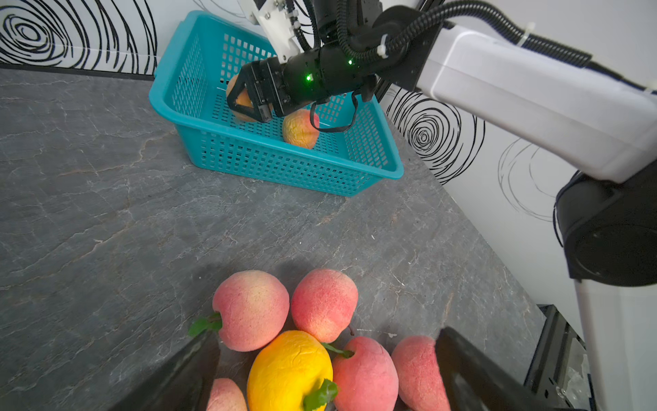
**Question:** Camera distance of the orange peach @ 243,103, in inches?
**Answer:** 13.4 in

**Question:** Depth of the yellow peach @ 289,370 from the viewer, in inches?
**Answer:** 7.8 in

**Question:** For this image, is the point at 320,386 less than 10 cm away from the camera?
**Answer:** nope

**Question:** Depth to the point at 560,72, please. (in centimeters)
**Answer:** 17.9 cm

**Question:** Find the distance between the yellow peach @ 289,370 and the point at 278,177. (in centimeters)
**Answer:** 24.9 cm

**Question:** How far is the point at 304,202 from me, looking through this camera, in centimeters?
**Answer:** 39.7 cm

